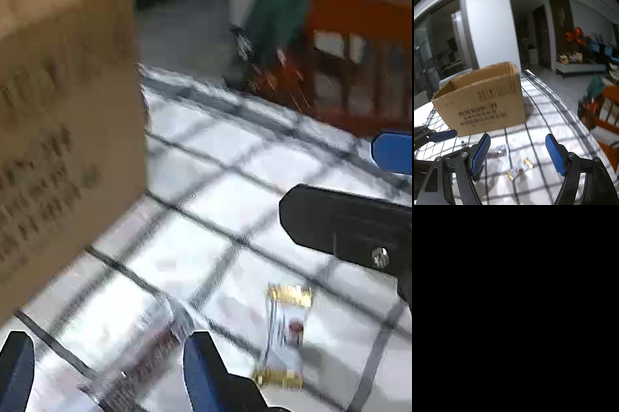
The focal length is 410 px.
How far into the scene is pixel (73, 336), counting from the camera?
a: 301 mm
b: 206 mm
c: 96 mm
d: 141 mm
b
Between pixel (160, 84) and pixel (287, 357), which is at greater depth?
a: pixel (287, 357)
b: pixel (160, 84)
b
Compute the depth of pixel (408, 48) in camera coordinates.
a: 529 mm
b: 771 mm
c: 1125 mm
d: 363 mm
a
